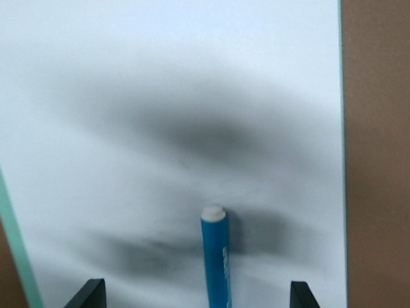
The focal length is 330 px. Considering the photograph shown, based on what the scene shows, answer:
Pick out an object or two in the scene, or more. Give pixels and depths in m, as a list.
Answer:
- blue marker [220, 293]: 0.203 m

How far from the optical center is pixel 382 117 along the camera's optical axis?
0.614 feet

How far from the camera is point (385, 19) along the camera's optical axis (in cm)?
17.6

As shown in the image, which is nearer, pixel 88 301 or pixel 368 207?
pixel 88 301

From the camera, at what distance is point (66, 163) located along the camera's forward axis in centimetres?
20.5

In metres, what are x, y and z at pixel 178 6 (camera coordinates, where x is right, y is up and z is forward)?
(-0.014, 0.080, 0.181)

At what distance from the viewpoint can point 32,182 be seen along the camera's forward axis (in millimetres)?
209

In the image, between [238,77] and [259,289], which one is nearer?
[238,77]

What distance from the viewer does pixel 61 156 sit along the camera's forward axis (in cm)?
20.4

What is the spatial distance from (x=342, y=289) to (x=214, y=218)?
10.3 centimetres

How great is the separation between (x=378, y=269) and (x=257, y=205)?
0.313 feet

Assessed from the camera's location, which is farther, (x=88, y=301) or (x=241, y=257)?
(x=241, y=257)

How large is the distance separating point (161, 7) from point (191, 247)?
0.144 m

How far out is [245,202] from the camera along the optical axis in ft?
0.663

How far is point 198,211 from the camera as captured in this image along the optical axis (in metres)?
0.206

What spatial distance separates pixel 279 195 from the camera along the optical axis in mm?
200

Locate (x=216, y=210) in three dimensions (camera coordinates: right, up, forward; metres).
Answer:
(0.007, -0.035, 0.201)

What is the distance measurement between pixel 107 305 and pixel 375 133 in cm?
21.1
